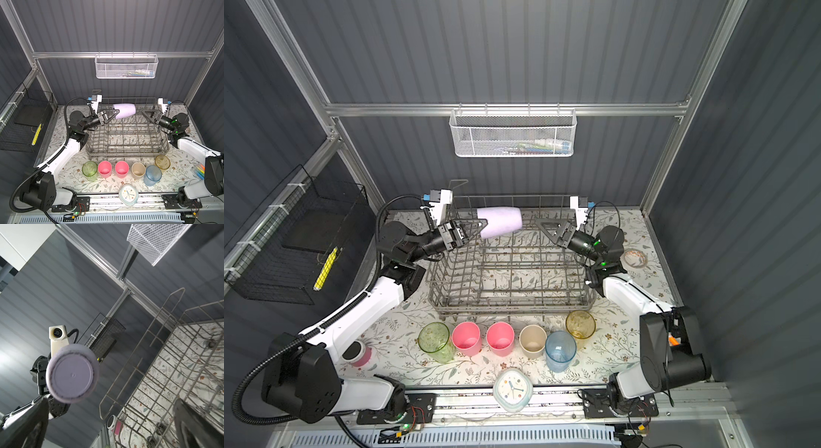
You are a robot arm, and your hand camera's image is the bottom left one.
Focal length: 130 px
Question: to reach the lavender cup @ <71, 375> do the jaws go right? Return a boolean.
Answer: False

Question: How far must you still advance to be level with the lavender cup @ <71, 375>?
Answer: Around 0.033 metres.

